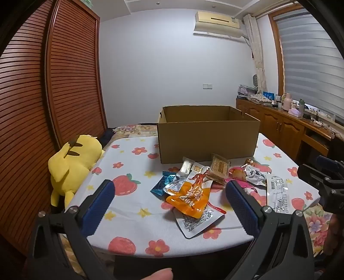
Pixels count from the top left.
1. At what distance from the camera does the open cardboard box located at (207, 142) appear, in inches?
13.7 in
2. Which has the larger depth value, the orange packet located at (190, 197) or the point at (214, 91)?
the point at (214, 91)
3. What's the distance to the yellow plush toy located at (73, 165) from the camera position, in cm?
52.8 cm
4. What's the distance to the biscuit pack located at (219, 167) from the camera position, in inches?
12.3 in
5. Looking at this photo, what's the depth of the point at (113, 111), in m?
2.171 m
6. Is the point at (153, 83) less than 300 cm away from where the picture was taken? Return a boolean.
true
